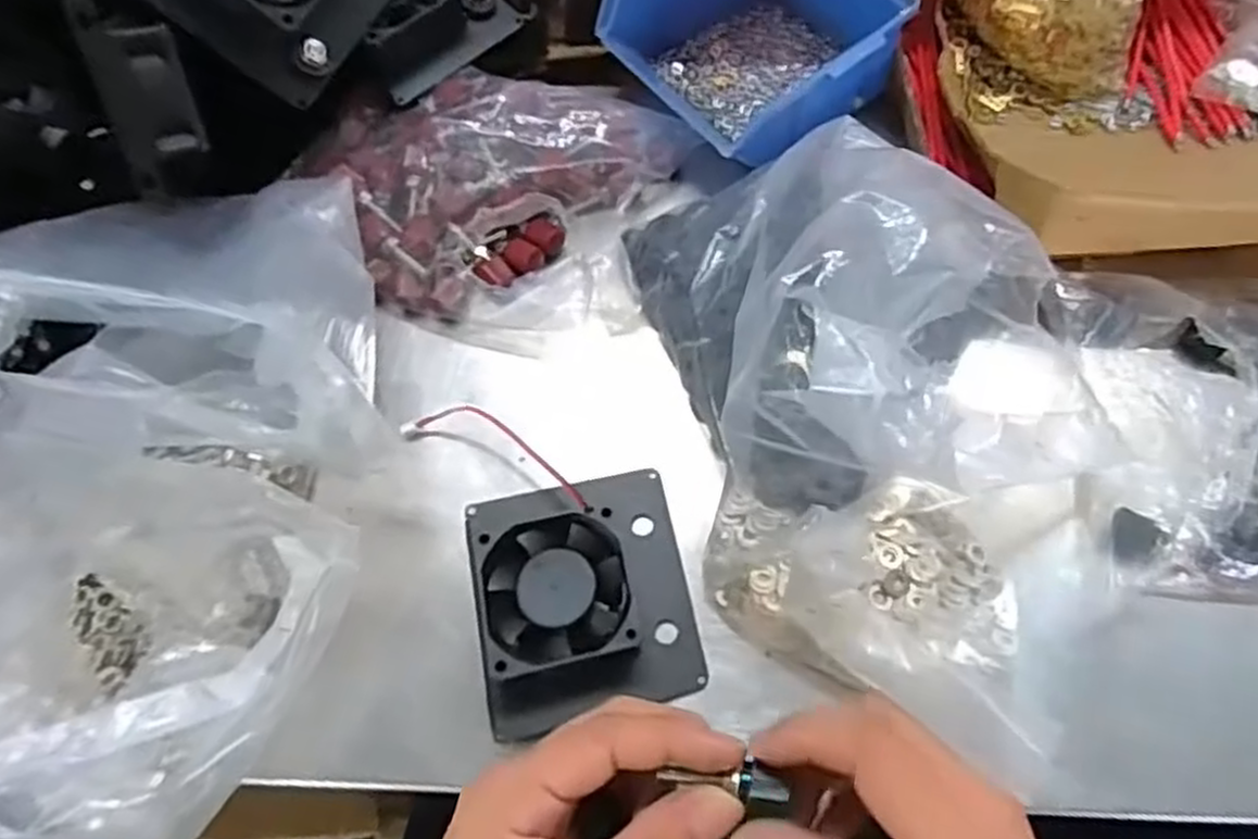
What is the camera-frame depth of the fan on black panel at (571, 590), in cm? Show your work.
Opposite edges: (495, 499), (546, 736)
Physical size parallel to the image plane: about 10.1 cm
Apparent size = sqrt((546 - 495)^2 + (736 - 499)^2) = 242 px
Focal length: about 840 px
Distance from the camera = focal length * physical size / apparent size = 840 * 10.1 / 242 = 35.1 cm
